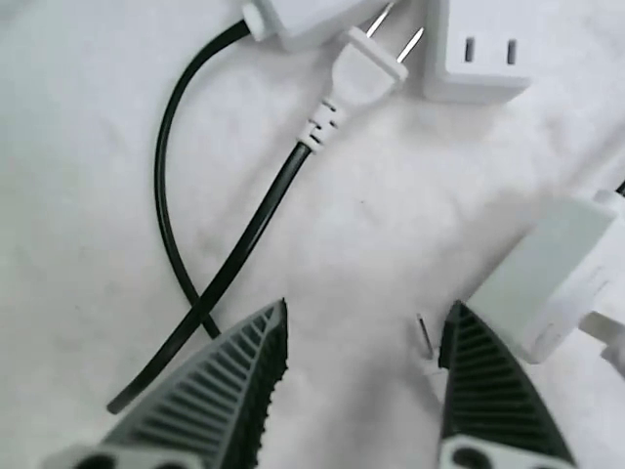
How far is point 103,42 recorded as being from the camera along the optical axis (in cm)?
13.5

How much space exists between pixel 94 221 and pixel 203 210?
0.109ft

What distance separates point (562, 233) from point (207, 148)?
10.9 centimetres

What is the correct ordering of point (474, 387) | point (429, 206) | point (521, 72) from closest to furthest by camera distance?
1. point (474, 387)
2. point (521, 72)
3. point (429, 206)

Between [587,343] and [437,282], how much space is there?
0.158 ft

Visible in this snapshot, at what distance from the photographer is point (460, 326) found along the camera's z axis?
111 millimetres

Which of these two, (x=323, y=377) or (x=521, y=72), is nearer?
(x=521, y=72)

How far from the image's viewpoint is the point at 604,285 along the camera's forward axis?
0.412 ft

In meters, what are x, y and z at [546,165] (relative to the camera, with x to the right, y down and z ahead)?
(0.075, -0.020, 0.138)

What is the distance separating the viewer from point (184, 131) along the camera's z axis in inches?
5.53

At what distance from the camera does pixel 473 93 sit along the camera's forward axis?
4.98 inches

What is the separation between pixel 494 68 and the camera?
0.392ft

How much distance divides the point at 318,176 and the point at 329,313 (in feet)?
0.144

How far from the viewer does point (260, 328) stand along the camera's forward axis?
11.3 cm

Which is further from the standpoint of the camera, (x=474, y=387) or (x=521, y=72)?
(x=521, y=72)

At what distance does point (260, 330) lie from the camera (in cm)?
11.3

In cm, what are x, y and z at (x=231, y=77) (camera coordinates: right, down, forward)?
(-2.2, -4.7, 13.9)

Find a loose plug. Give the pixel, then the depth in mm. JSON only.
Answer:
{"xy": [367, 70], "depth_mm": 129}
